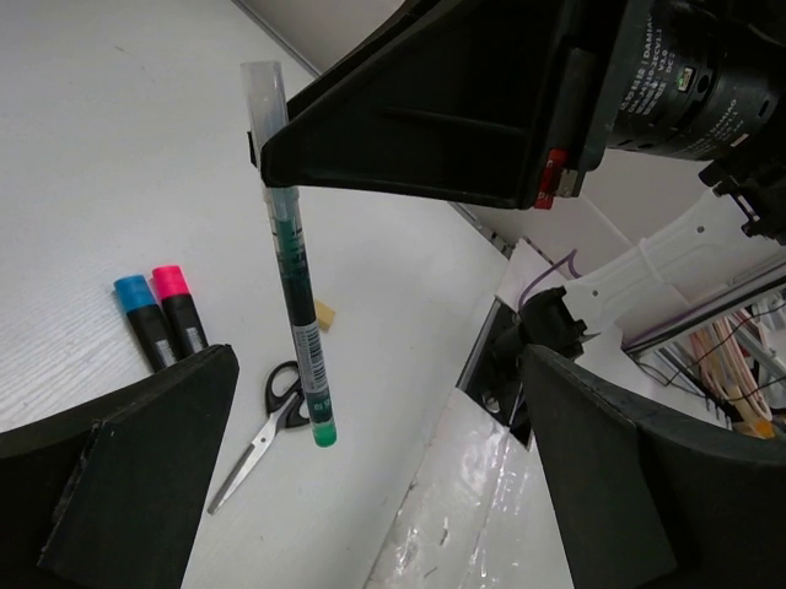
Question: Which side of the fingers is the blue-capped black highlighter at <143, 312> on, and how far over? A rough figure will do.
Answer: For the blue-capped black highlighter at <143, 312>: 0.21 metres to the left.

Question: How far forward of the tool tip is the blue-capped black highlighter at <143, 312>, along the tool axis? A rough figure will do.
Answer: About 0.17 metres, forward only.

